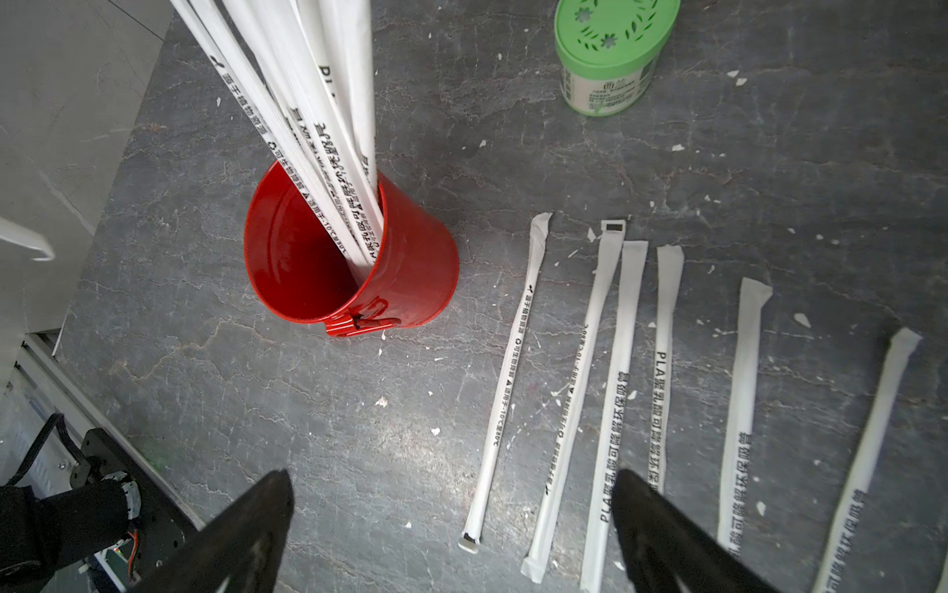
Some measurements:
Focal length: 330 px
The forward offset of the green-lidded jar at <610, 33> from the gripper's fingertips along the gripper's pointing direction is 7.1 in.
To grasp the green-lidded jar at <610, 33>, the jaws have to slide right.
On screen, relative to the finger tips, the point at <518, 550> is lower.
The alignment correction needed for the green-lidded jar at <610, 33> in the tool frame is 3.5 in to the right and 5.1 in up.
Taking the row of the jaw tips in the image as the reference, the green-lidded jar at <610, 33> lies above it.
